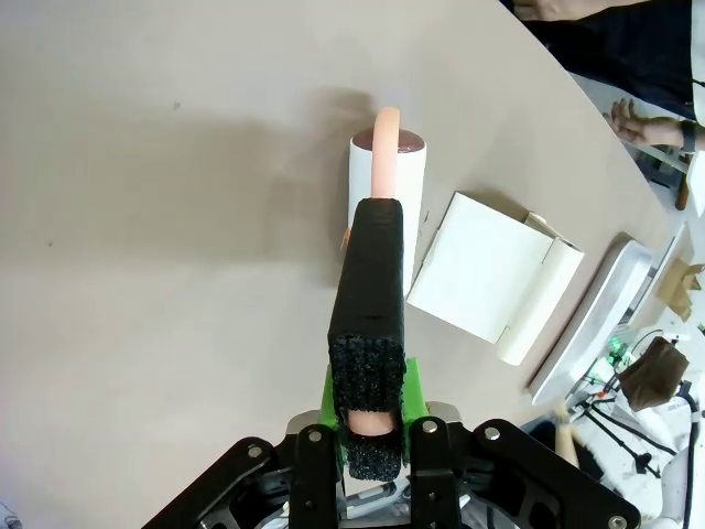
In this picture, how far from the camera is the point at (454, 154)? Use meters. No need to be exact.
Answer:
0.28 m.
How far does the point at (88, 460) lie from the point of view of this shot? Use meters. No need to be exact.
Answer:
0.25 m.
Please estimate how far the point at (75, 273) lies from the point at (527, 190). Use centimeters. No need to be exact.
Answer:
37 cm.
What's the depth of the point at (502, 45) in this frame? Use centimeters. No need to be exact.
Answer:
24 cm.
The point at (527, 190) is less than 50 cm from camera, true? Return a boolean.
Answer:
True
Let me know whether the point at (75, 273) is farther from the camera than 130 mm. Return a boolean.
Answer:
True
